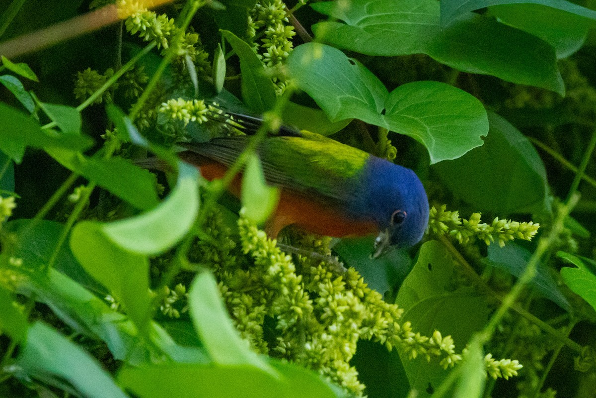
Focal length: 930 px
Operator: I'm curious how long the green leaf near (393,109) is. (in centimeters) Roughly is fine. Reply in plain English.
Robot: The longest measurement of the green leaf near (393,109) is around 8 centimeters.
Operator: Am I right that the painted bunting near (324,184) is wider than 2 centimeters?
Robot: Yes
